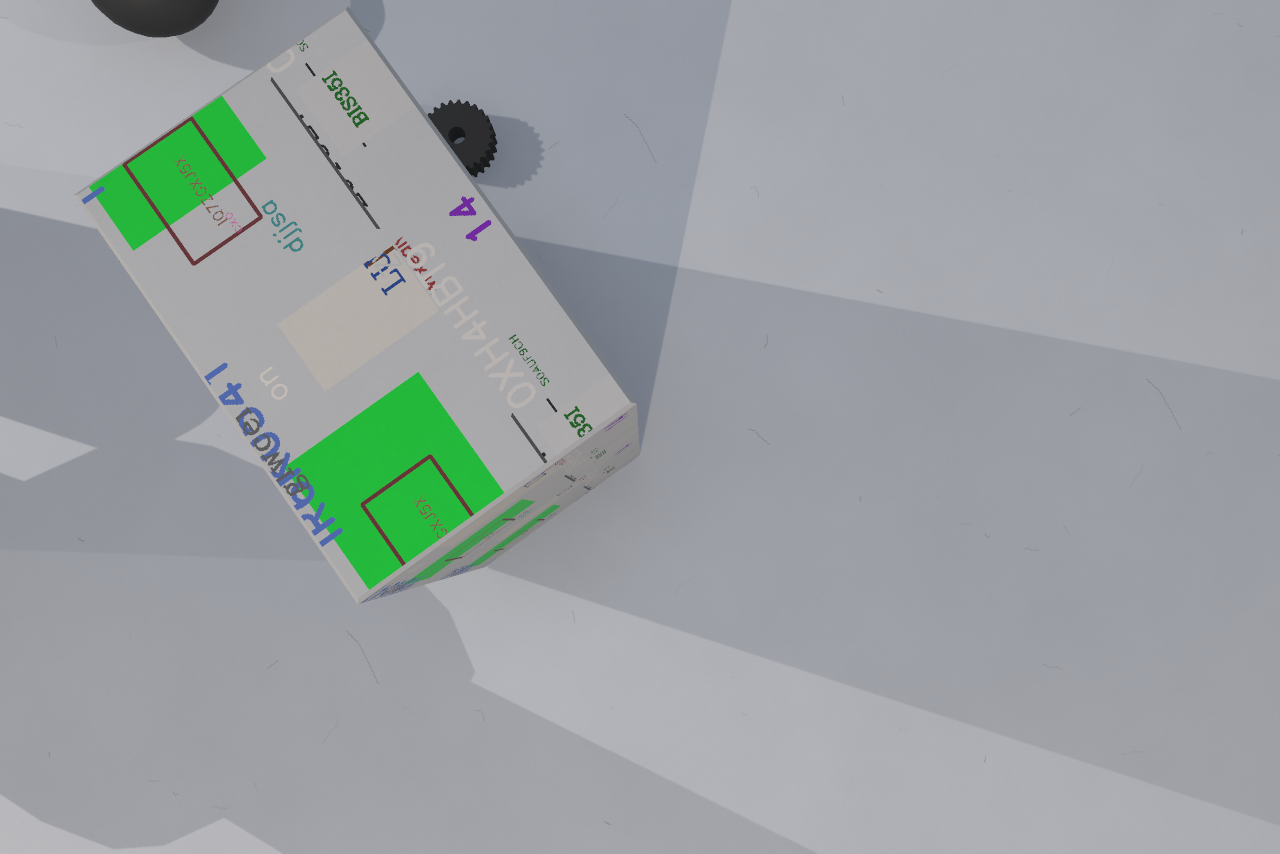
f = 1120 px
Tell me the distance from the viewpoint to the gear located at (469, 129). About 356 mm
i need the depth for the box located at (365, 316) About 201 mm
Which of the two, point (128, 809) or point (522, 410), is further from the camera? Point (128, 809)
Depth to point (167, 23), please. About 345 mm
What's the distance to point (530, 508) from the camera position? About 259 mm
